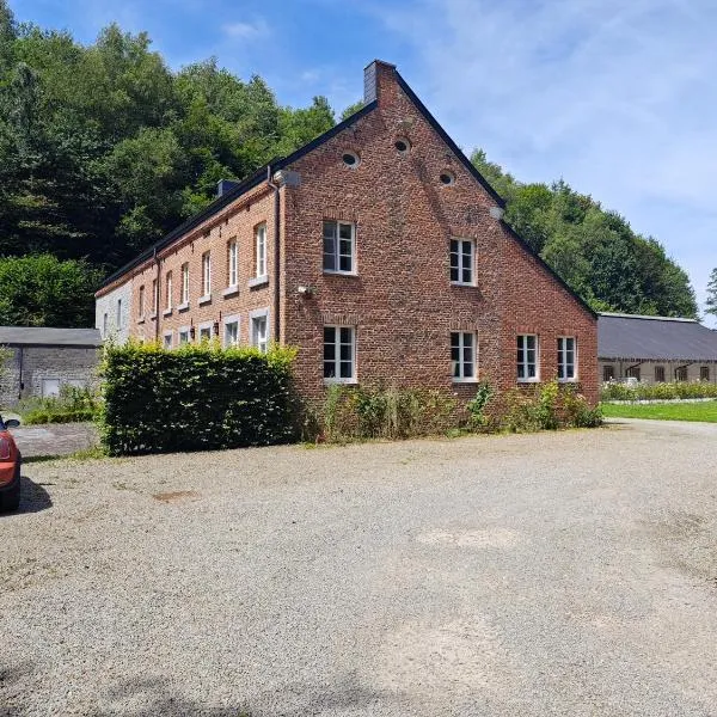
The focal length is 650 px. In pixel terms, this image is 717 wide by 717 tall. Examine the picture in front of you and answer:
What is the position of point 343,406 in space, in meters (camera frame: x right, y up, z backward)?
(-0.37, -1.20, -16.02)

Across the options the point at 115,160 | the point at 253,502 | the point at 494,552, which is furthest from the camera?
the point at 115,160

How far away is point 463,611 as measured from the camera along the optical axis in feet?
15.0

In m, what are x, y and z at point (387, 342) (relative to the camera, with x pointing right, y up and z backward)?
(0.77, 0.43, -17.08)

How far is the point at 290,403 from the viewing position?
15.2 metres

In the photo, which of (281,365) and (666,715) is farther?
(281,365)

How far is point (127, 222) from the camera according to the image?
139 ft

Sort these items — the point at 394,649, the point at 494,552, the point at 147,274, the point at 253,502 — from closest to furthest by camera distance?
the point at 394,649, the point at 494,552, the point at 253,502, the point at 147,274

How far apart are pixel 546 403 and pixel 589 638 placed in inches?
603

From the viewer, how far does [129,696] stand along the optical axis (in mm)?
3367

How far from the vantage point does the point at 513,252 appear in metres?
19.8

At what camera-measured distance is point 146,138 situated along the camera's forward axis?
4388cm

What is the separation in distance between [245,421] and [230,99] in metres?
51.0

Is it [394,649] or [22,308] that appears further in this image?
[22,308]

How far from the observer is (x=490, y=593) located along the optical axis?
496 centimetres

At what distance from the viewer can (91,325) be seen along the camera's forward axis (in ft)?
134

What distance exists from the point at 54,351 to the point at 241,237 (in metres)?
14.1

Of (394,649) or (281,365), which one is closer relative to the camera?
(394,649)

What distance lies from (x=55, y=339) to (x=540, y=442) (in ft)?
75.0

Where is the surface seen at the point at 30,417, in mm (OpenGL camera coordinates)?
(-10371, -1870, -20453)

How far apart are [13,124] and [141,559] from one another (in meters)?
44.9

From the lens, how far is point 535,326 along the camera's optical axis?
2006 centimetres

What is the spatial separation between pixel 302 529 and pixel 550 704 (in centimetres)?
393
